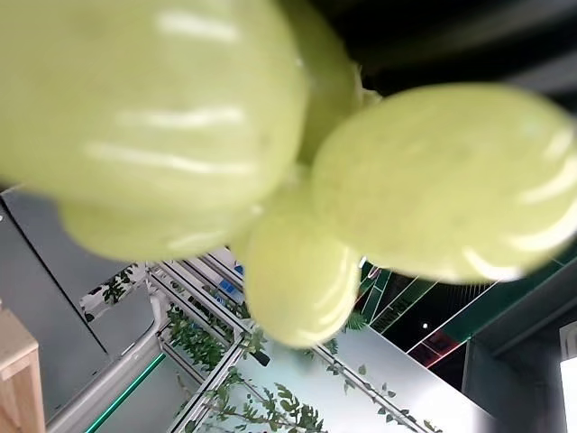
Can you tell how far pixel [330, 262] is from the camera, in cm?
It's about 7.0cm away.
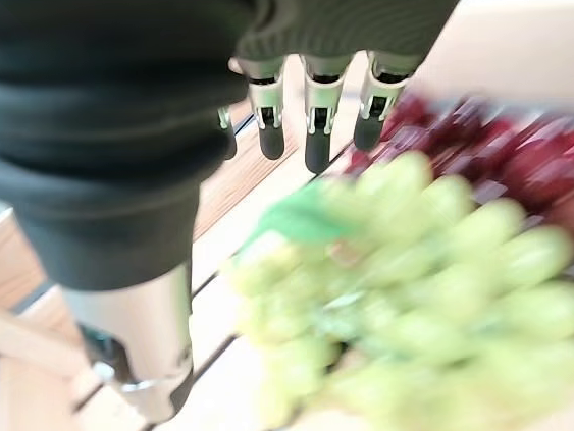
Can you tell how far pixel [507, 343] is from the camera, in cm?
It's about 14.2cm away.
